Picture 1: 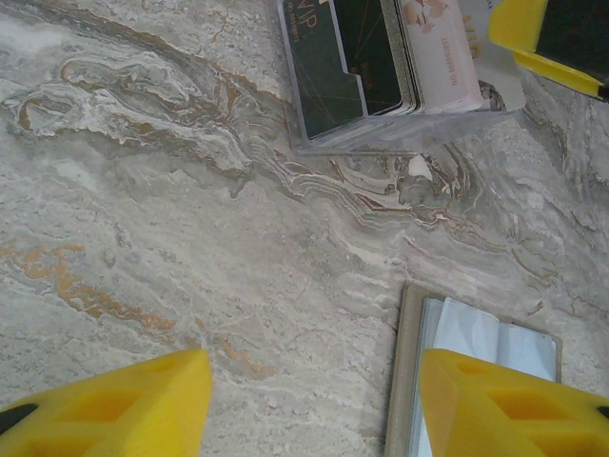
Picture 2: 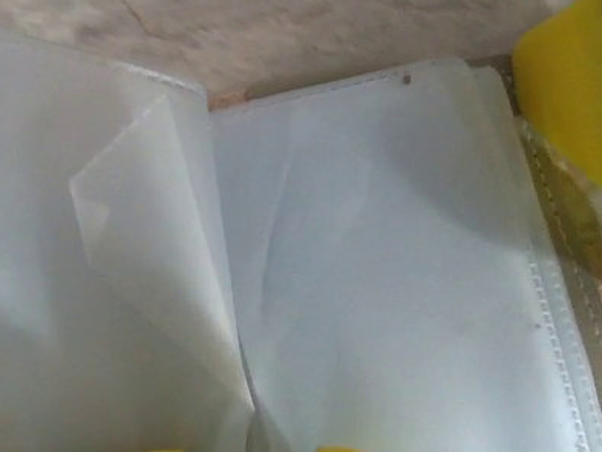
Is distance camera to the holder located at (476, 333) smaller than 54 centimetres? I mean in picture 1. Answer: yes
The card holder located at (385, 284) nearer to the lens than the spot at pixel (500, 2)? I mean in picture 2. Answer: yes
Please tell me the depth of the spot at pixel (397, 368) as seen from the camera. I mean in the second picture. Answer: 10.2 centimetres
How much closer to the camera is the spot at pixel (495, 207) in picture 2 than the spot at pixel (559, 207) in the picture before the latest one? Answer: 22.1 centimetres
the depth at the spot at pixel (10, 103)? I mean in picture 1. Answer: 15.0 centimetres
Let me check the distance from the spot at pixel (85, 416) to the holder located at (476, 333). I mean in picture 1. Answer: 23.6 centimetres
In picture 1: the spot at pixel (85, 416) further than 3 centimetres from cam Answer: yes
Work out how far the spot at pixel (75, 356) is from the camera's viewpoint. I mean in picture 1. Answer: 14.5 centimetres
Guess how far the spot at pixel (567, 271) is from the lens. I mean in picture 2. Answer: 11.8 centimetres
